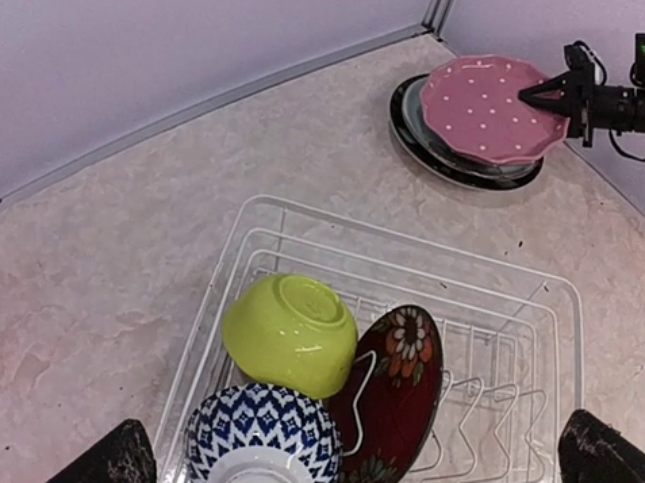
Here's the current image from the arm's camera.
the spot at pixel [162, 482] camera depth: 355 mm.
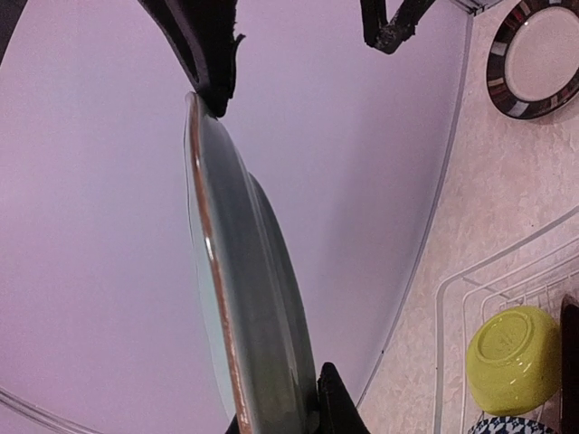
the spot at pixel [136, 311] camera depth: 515 mm.
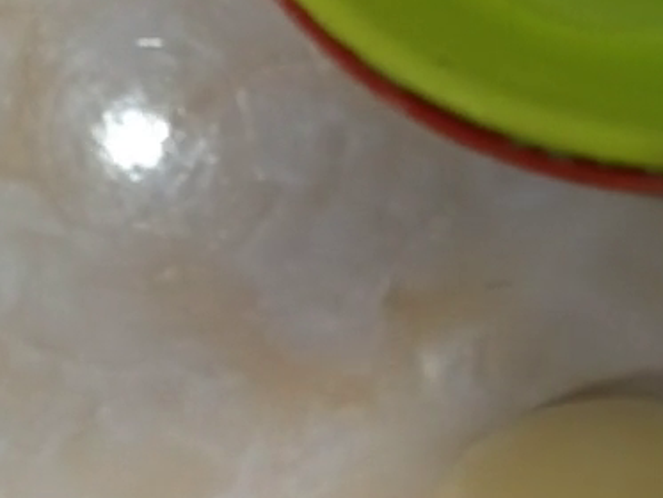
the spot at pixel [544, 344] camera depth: 157 mm.
